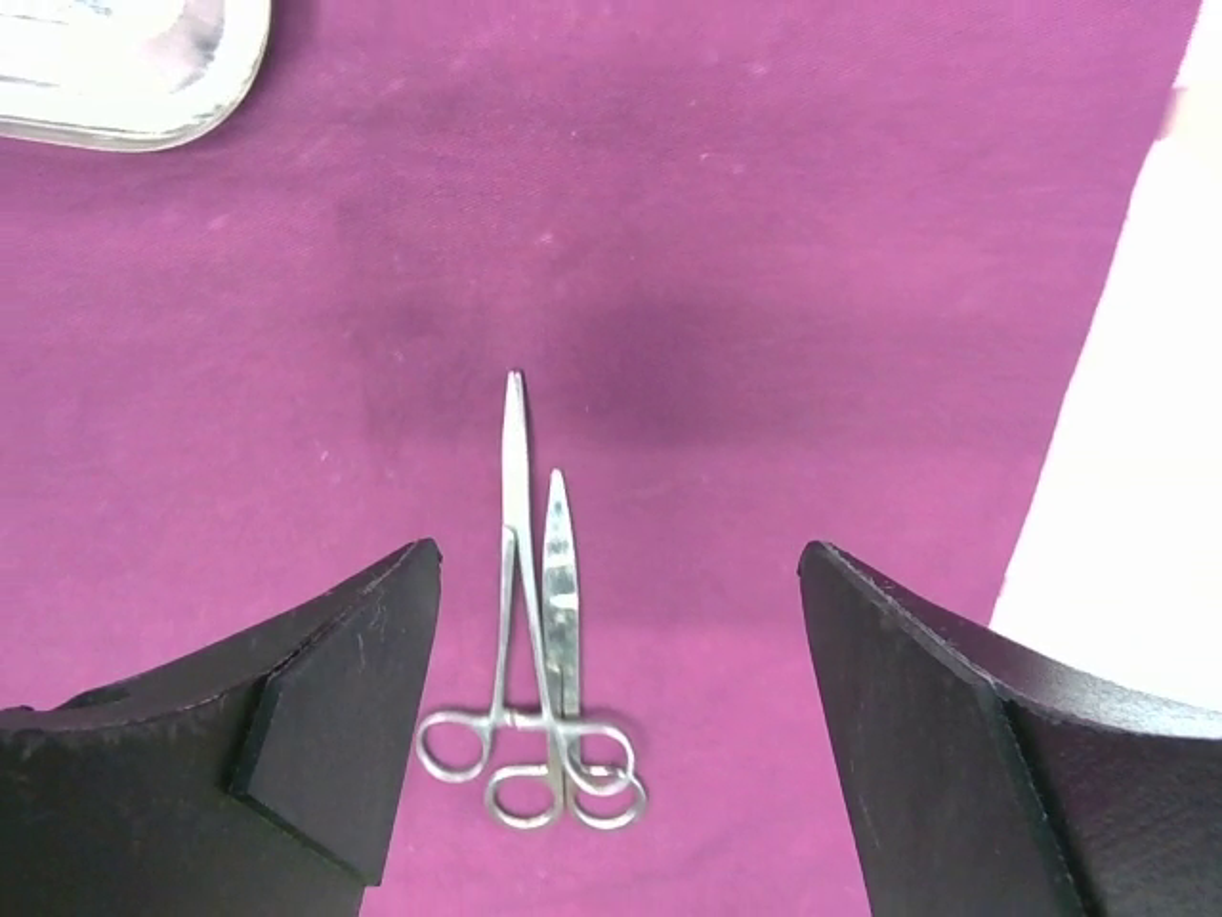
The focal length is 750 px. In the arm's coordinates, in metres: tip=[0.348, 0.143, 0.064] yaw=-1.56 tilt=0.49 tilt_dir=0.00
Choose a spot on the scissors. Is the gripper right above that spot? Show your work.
Scissors: pixel (566, 774)
Spot straight below the gripper: (620, 459)
Offset right in the picture ≈ -0.018 m
Offset up in the picture ≈ -0.115 m
Picture right, in the arm's axes = (cos(yaw), sin(yaw)) = (cos(-1.56), sin(-1.56)) = (0.011, -1.000)
Picture up, in the arm's axes = (-sin(yaw), cos(yaw)) = (1.000, 0.011)
Move = offset right × picture right + offset up × picture up = -0.018 × (0.011, -1.000) + (-0.115) × (1.000, 0.011) = (-0.115, 0.017) m
Target = tip + move = (0.348, 0.143) + (-0.115, 0.017) = (0.233, 0.160) m
Distance to move = √((-0.115)² + 0.017²) = 0.116 m
Lined up (within 0.02 m)? 0.116 ≥ 0.02, so no
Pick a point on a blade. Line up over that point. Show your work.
Blade: pixel (562, 621)
Spot straight below the gripper: (620, 459)
Offset right in the picture ≈ -0.018 m
Offset up in the picture ≈ -0.052 m
Picture right, in the arm's axes = (cos(yaw), sin(yaw)) = (cos(-1.56), sin(-1.56)) = (0.011, -1.000)
Picture up, in the arm's axes = (-sin(yaw), cos(yaw)) = (1.000, 0.011)
Move = offset right × picture right + offset up × picture up = -0.018 × (0.011, -1.000) + (-0.052) × (1.000, 0.011) = (-0.052, 0.017) m
Target = tip + move = (0.348, 0.143) + (-0.052, 0.017) = (0.296, 0.160) m
Distance to move = √((-0.052)² + 0.017²) = 0.055 m
Lined up already (within 0.02 m)? 0.055 ≥ 0.02, so no
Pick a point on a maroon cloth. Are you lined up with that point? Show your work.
Maroon cloth: pixel (783, 247)
Spot straight below the gripper: (620, 459)
Offset right in the picture ≈ 0.040 m
Offset up in the picture ≈ 0.055 m
Picture right, in the arm's axes = (cos(yaw), sin(yaw)) = (cos(-1.56), sin(-1.56)) = (0.011, -1.000)
Picture up, in the arm's axes = (-sin(yaw), cos(yaw)) = (1.000, 0.011)
Move = offset right × picture right + offset up × picture up = 0.040 × (0.011, -1.000) + 0.055 × (1.000, 0.011) = (0.055, -0.039) m
Target = tip + move = (0.348, 0.143) + (0.055, -0.039) = (0.403, 0.104) m
Distance to move = √(0.055² + (-0.039)²) = 0.067 m
Lined up (within 0.02 m)? 0.067 ≥ 0.02, so no
